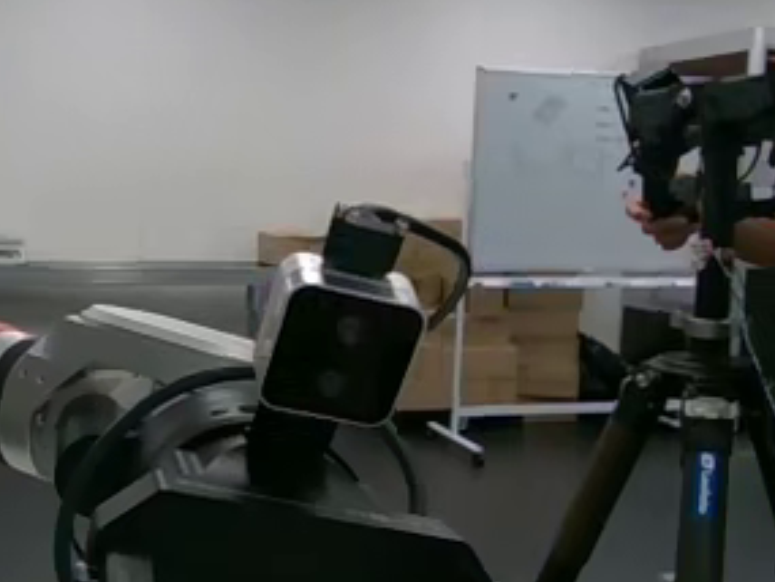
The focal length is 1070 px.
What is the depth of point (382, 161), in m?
5.09
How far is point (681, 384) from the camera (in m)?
1.03
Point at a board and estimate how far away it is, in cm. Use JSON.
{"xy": [545, 169], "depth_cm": 459.7}
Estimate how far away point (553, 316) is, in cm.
490.0
